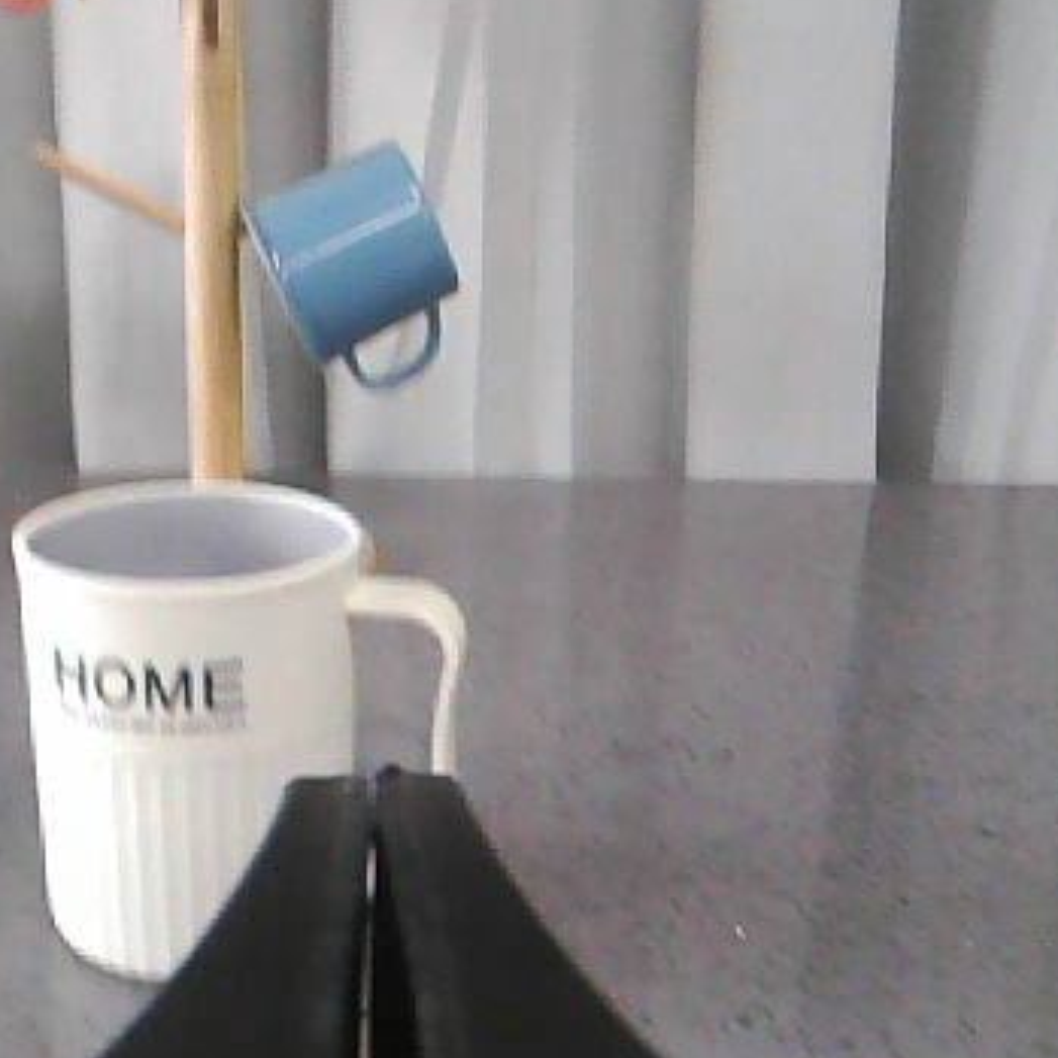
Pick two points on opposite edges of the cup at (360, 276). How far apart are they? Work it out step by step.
True span ≈ 6.7 cm
Edges: (286, 309), (444, 239)
Apparent span = √((444 - 286)² + (309 - 239)²) = 173 px
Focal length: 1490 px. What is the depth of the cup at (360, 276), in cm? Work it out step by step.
Distance = focal length · true span / apparent span = 1490 · 6.7 / 173 = 57.7 cm
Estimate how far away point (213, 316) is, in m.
0.601
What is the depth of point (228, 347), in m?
0.608
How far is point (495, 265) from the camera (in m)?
0.729
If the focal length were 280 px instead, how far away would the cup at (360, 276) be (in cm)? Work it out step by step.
Distance = focal length · true span / apparent span = 280 · 6.7 / 173 = 10.8 cm
